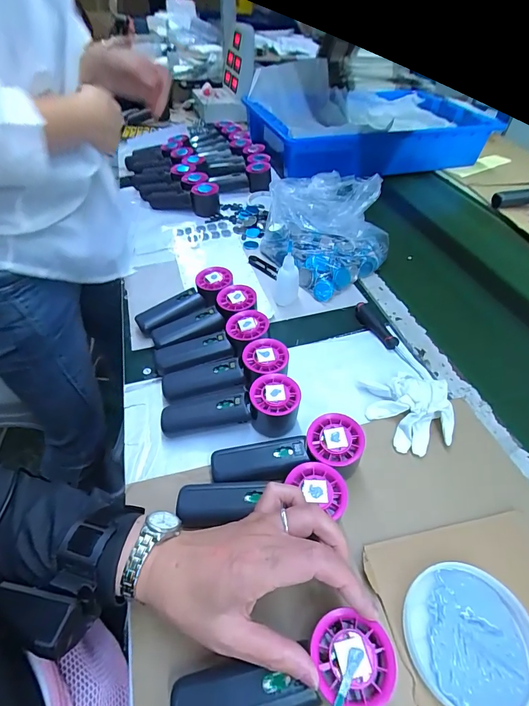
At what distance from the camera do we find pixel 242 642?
0.240 metres

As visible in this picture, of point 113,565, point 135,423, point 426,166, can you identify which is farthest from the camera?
point 426,166

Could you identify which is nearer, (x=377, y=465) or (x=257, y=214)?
(x=377, y=465)

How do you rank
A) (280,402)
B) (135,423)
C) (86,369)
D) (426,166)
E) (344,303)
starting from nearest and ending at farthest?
1. (280,402)
2. (135,423)
3. (344,303)
4. (86,369)
5. (426,166)

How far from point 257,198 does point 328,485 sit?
2.333 feet

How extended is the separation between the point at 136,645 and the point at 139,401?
0.246 m

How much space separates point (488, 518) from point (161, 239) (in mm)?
711

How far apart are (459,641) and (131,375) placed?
0.443 meters

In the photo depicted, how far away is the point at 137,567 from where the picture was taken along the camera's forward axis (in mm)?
265

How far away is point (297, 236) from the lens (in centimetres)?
64.2

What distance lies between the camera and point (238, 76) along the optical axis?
118.2 cm

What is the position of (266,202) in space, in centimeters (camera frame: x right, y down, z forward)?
(0.5, -35.6, 84.9)

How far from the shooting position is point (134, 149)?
3.306 ft

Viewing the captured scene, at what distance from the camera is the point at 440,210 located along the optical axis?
89.6 cm

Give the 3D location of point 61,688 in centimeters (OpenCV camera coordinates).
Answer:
(-15.9, 26.2, 28.2)

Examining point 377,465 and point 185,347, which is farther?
point 185,347

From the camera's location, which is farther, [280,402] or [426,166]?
[426,166]

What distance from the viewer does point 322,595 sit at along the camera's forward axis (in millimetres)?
310

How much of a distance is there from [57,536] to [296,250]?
532mm

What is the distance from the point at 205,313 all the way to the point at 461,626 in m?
0.435

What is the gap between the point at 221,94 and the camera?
1311 mm

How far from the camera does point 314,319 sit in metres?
0.565

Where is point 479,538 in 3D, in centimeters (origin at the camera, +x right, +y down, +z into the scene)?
(20.6, 17.7, 34.5)
